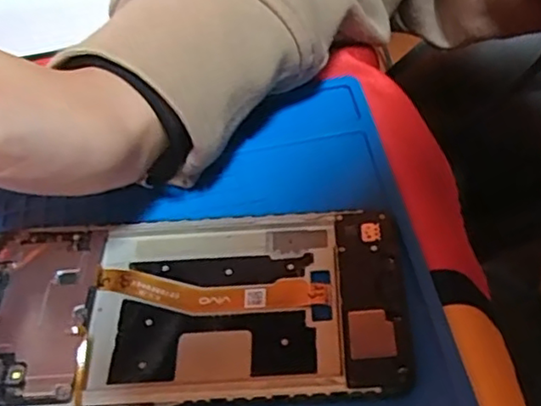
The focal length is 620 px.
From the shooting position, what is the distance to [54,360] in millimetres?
205

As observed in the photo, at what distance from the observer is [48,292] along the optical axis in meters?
0.22

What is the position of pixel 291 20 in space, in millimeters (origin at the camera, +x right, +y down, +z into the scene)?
(9, -71, 244)

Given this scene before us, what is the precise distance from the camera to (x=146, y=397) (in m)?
0.20

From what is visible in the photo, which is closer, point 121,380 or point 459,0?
point 121,380

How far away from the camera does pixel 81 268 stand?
228 millimetres

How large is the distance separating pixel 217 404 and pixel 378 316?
0.188 ft

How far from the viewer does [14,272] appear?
0.23 meters

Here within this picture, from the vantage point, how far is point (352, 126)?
265 millimetres

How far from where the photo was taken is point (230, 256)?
0.749ft

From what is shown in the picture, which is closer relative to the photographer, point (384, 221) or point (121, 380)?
point (121, 380)

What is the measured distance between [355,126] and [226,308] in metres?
0.10

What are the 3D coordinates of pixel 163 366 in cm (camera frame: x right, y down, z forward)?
(-3.3, 5.3, 20.4)

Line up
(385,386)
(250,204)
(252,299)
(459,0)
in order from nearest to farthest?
(385,386) < (252,299) < (250,204) < (459,0)

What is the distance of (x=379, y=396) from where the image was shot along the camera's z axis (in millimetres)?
188

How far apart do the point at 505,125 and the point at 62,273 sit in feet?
1.48

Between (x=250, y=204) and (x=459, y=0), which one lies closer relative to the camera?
(x=250, y=204)

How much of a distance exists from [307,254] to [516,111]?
0.40m

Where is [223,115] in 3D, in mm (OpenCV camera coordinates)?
(-16, -32, 231)

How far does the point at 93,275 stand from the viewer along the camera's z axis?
22.6 centimetres

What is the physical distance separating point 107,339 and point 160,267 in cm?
3.1

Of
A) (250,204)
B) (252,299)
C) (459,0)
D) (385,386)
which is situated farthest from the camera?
(459,0)
